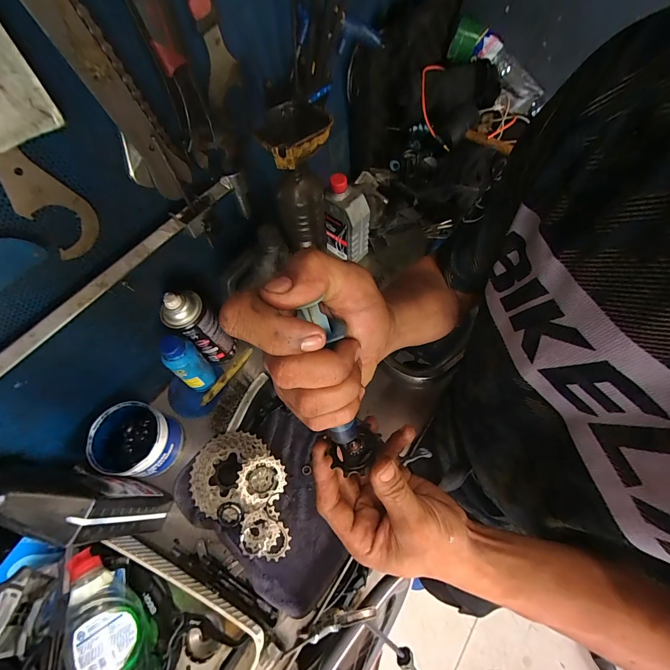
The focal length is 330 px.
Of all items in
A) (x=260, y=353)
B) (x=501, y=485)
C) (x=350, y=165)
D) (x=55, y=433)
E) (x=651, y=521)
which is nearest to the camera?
(x=651, y=521)

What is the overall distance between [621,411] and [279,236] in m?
0.45

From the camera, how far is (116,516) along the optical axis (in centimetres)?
38.9

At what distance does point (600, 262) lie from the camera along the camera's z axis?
0.20 meters

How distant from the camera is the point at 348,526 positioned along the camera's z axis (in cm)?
24.8

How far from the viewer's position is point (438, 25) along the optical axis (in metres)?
0.64

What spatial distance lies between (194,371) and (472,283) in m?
0.42

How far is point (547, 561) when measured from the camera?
271 mm

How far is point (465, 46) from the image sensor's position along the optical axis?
715 mm

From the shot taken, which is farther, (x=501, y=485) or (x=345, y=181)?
(x=345, y=181)

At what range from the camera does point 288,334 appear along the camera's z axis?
0.508 feet

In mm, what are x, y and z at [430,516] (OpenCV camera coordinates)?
(69, 132, 237)

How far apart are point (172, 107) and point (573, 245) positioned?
41.1 cm

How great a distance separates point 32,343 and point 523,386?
49.8cm

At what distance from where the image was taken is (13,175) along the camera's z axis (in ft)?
0.97

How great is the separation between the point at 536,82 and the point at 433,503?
0.93 meters

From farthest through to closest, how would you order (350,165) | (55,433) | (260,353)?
(350,165), (260,353), (55,433)

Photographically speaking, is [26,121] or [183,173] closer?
[26,121]

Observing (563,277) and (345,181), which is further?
(345,181)

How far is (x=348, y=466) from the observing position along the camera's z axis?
23.7 cm

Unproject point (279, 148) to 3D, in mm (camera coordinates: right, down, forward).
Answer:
(-65, -220, 386)

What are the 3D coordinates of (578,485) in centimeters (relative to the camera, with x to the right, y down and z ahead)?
(18.7, 11.6, 25.1)

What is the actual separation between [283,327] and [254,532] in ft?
1.47
